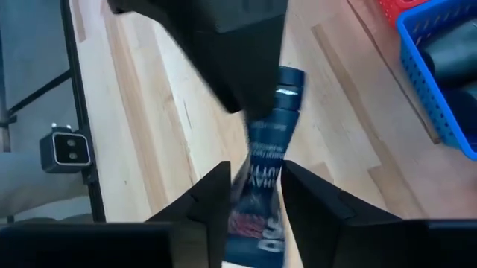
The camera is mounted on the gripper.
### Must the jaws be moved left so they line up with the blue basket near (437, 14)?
No.

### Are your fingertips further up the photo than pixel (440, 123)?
No.

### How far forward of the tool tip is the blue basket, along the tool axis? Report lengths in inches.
4.0 inches.

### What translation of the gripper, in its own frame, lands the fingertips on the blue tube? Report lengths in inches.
Left by 0.1 inches, down by 0.8 inches and back by 0.7 inches.

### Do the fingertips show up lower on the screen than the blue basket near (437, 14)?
Yes.

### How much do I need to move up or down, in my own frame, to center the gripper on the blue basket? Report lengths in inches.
Up by 3.0 inches.

